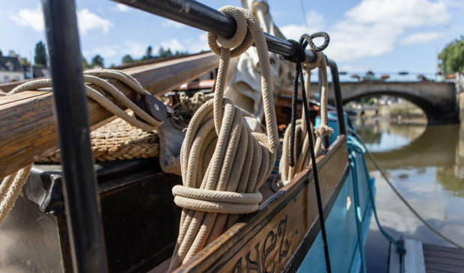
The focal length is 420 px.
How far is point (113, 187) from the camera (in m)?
1.975
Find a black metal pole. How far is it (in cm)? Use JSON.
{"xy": [337, 96], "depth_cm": 322.1}
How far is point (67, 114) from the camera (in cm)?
109.4
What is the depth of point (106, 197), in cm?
195.3
